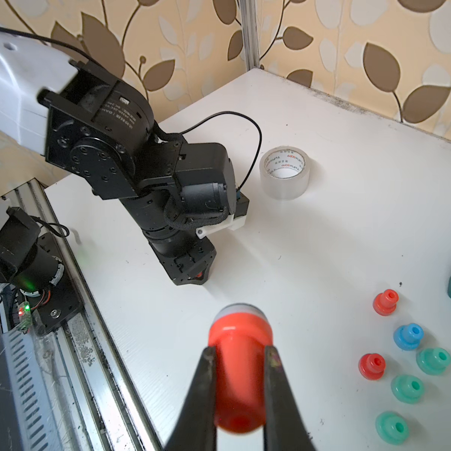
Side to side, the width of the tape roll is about 3.6 in.
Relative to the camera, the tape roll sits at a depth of 21.0 in.
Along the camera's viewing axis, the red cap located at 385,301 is 13.2 in out.
